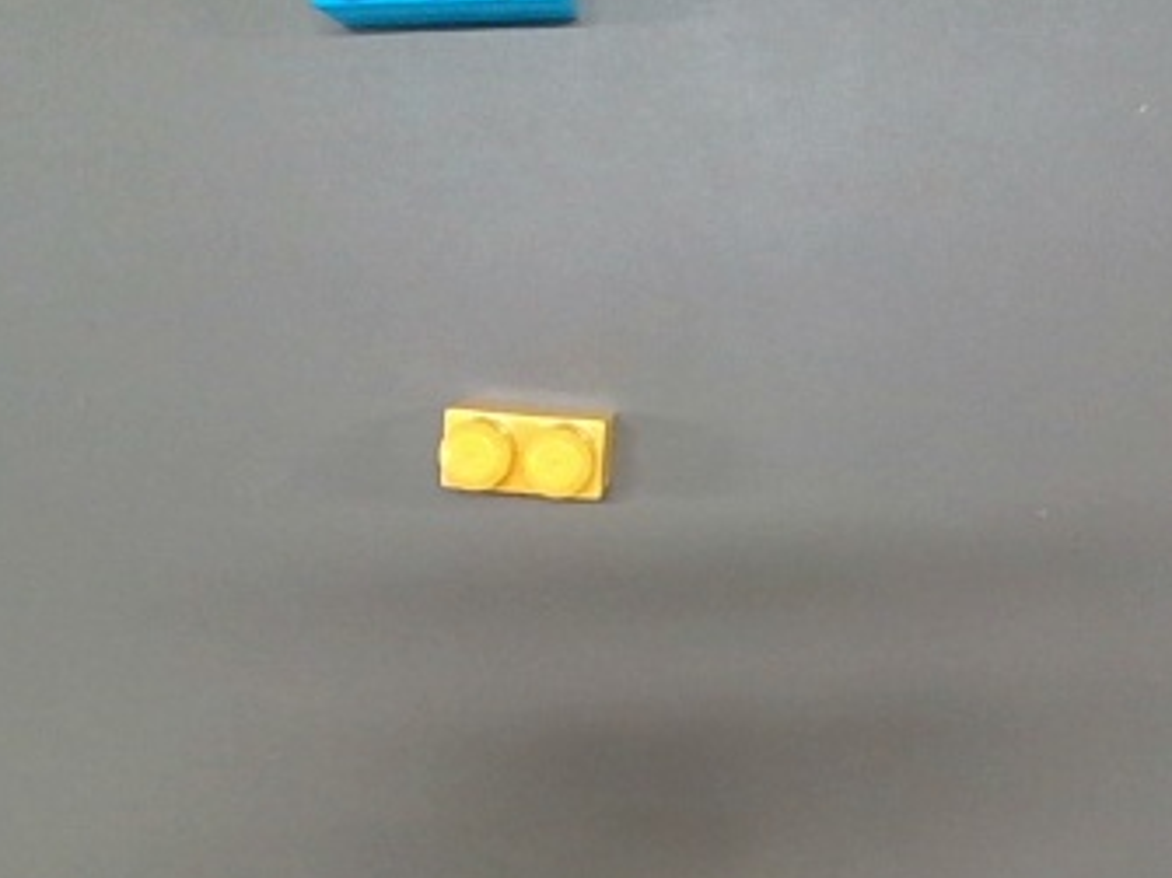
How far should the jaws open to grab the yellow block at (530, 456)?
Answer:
3.2 cm
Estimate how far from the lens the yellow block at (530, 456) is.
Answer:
51.9 cm
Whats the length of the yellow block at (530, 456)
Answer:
6.5 cm
